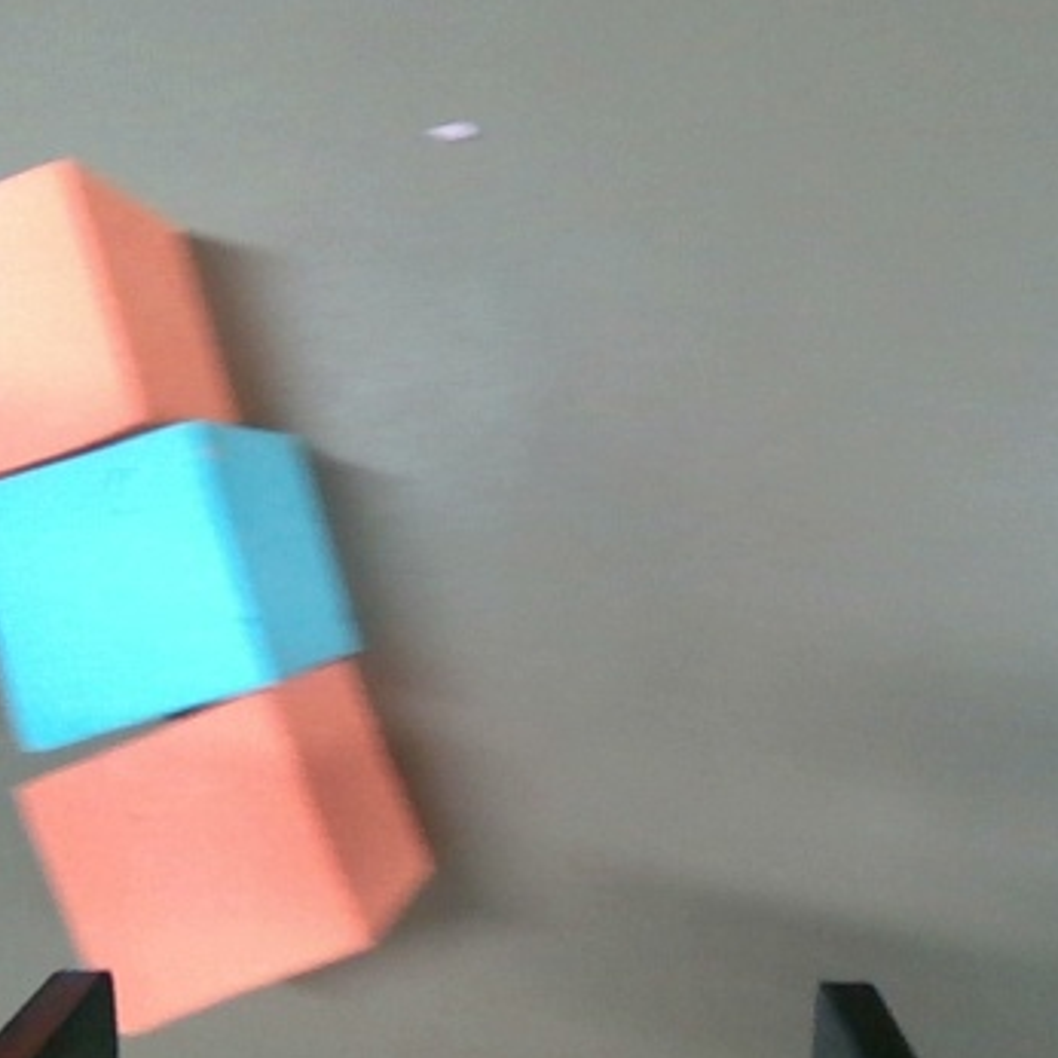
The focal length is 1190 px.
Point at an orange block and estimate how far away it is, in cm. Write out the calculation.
Position in the image: (221, 845)
Endpoints: (65, 917), (403, 782)
Apparent size = √((403 - 65)² + (917 - 782)²) = 364 px
Actual size ≈ 8.4 cm
Depth = focal length · actual size / apparent size = 1190 · 8.4 / 364 = 27.5 cm
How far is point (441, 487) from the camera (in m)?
0.30
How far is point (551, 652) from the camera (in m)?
0.30
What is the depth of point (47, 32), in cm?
30.9
